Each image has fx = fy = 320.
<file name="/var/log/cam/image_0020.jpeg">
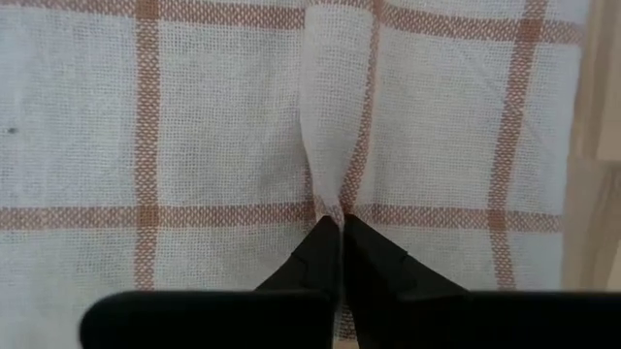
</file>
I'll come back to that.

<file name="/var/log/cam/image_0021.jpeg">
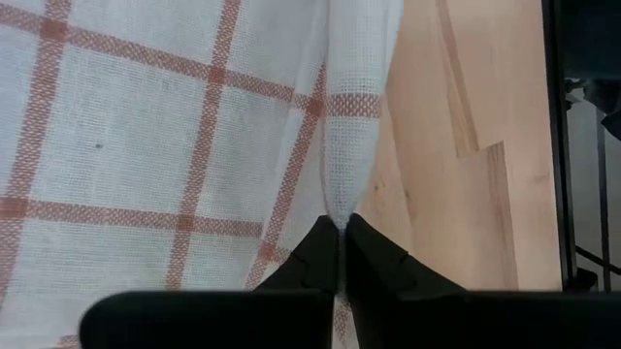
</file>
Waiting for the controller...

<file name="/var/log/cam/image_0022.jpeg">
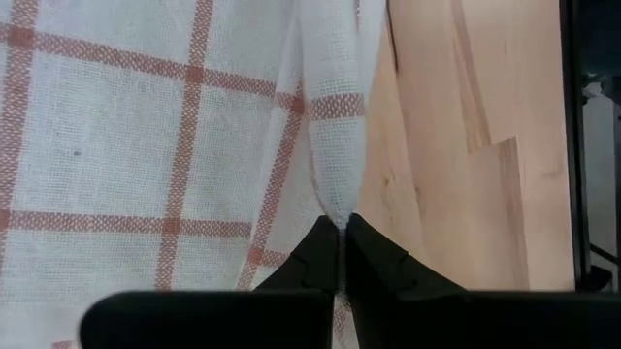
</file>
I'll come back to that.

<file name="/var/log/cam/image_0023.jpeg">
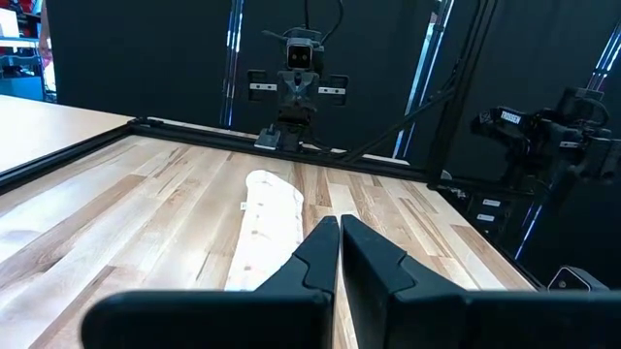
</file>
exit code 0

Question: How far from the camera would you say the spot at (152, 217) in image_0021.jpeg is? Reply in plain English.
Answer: Its depth is about 13.2 centimetres.

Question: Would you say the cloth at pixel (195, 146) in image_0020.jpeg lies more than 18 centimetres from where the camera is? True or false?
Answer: False

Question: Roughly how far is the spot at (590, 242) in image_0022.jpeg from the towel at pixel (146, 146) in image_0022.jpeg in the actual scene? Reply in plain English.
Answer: My estimate is 32.9 centimetres.

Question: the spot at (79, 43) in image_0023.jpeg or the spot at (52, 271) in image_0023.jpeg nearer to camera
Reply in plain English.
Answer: Should be the spot at (52, 271) in image_0023.jpeg.

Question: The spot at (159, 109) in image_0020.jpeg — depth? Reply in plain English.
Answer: Looks like 10.1 centimetres.

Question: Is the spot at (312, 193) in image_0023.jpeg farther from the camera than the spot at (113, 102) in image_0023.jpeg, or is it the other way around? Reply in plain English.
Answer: Looks like the spot at (113, 102) in image_0023.jpeg.

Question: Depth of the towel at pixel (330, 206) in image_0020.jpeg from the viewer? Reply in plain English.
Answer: It's roughly 10.8 centimetres from the lens.

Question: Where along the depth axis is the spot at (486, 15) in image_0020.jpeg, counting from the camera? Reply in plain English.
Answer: Looks like 11.1 centimetres.

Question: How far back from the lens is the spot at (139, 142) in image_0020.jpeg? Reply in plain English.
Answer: The camera is 10.1 centimetres from the spot at (139, 142) in image_0020.jpeg.

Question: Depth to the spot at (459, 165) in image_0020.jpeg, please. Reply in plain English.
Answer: It's roughly 11.7 centimetres from the lens.

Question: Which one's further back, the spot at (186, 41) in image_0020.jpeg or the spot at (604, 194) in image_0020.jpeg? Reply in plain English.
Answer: Probably the spot at (604, 194) in image_0020.jpeg.

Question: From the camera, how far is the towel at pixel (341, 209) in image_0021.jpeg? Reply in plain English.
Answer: 10.3 centimetres or so.

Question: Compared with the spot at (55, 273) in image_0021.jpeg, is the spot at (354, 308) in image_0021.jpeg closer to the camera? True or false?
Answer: True

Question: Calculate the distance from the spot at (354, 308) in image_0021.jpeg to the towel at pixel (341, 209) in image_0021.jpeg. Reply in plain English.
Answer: approx 3.0 centimetres

